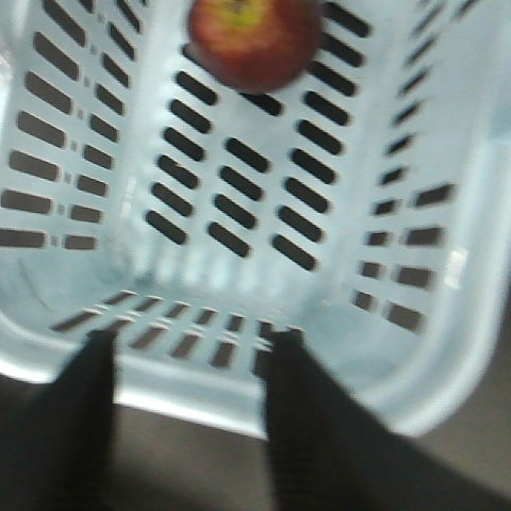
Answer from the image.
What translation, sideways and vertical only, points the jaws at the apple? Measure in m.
Move the gripper 0.033 m to the right and 0.067 m up.
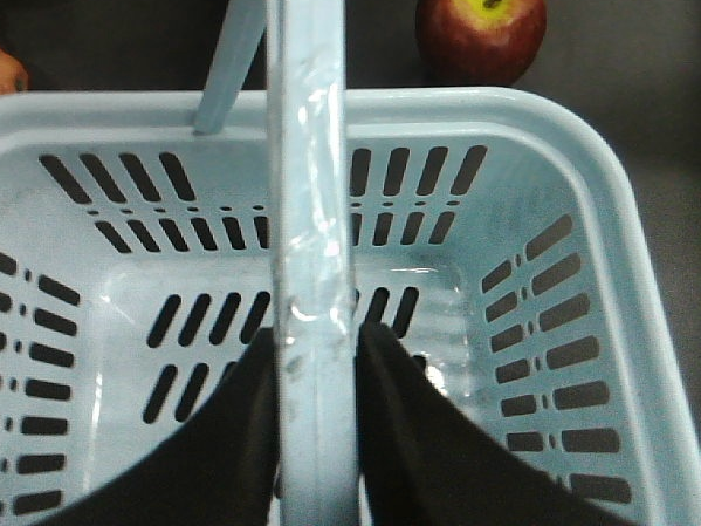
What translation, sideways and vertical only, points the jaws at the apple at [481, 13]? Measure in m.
Move the gripper 0.091 m to the right and 0.060 m up.
